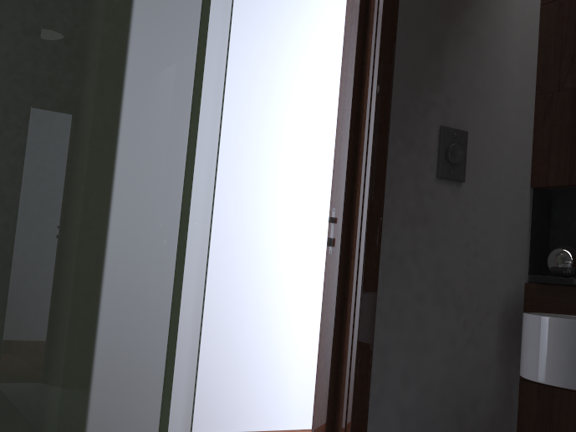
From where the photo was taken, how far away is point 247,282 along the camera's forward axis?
372cm

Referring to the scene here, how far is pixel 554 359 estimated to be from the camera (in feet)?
6.00

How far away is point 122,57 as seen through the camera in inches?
40.3

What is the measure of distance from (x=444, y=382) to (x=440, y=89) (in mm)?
903

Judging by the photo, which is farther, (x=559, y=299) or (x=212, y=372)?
(x=212, y=372)

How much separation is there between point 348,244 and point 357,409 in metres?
0.47

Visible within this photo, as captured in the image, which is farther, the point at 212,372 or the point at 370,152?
the point at 212,372

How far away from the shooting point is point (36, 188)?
96 cm

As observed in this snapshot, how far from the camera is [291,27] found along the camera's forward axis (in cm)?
387

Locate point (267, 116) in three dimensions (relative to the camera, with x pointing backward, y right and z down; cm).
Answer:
(-379, -11, -51)

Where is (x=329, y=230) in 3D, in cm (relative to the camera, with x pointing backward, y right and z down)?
(-227, 13, 4)

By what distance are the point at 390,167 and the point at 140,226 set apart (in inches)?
50.3

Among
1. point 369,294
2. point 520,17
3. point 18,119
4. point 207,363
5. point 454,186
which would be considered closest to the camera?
point 18,119

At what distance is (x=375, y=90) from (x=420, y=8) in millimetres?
319

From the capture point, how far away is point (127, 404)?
1.02m

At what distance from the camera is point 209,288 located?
3.62 metres

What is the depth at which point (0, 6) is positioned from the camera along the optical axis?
3.10ft

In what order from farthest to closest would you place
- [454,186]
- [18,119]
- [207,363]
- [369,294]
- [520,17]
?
[207,363], [520,17], [454,186], [369,294], [18,119]

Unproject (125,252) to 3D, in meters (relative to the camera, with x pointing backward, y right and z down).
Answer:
(-1.02, -0.22, 0.05)

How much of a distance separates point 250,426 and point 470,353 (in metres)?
1.69

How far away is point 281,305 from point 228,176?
0.72m

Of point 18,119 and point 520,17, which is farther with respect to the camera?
point 520,17

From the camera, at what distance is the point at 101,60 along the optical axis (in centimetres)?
101
